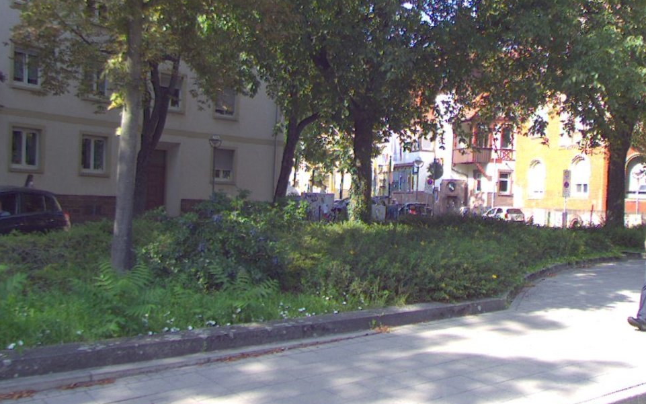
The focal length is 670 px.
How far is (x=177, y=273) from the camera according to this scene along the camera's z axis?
8262 millimetres

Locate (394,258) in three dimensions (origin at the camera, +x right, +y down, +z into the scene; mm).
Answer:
(871, 670, 8190)

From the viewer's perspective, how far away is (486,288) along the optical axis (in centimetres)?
831

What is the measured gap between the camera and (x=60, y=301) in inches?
253

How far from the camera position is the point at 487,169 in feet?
196

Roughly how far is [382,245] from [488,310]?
2368 millimetres

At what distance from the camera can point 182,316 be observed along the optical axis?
609cm

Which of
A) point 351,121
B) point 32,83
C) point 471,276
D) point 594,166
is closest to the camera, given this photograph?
point 471,276

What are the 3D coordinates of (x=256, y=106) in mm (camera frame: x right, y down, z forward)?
(-3330, -4581, 33287)

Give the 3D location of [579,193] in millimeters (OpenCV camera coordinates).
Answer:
(16120, -470, 42510)

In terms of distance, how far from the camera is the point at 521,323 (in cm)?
734

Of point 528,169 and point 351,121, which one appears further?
point 528,169

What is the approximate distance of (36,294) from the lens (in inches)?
262

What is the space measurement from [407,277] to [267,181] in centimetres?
2625

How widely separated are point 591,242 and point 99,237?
1129 cm

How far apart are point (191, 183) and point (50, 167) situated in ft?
22.5

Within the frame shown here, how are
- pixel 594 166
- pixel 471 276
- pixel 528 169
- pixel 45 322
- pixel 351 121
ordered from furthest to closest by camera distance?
pixel 528 169 > pixel 594 166 > pixel 351 121 > pixel 471 276 > pixel 45 322

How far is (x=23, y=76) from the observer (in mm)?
25102

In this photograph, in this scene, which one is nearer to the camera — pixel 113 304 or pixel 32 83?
pixel 113 304

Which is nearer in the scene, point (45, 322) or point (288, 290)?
point (45, 322)

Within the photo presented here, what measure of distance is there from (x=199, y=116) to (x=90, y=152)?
573 cm

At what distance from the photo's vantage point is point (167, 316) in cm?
622

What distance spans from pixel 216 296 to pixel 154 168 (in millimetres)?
24144
